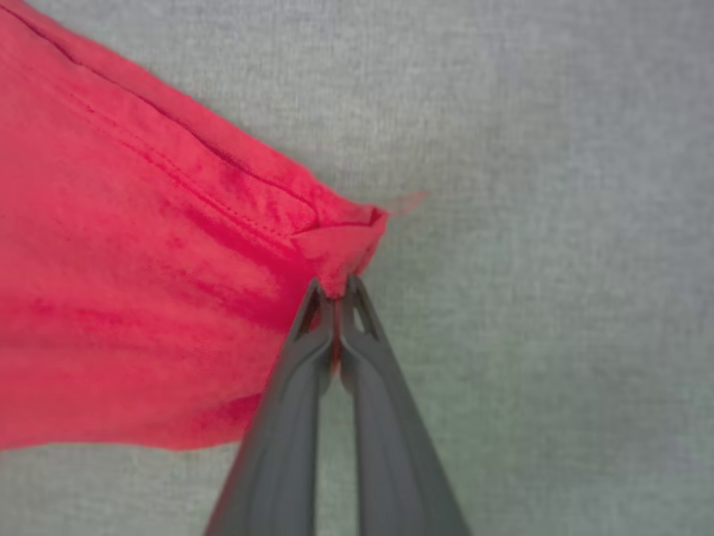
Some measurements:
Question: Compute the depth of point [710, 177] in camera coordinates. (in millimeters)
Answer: I'd estimate 128 millimeters.

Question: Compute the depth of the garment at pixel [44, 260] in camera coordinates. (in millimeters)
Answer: I'd estimate 117 millimeters.

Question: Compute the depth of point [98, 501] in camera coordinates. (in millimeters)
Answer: I'd estimate 119 millimeters.

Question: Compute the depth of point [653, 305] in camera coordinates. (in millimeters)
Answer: I'd estimate 126 millimeters.

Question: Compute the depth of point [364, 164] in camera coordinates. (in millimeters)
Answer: I'd estimate 123 millimeters.

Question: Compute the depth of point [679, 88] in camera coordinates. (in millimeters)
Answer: I'd estimate 129 millimeters.

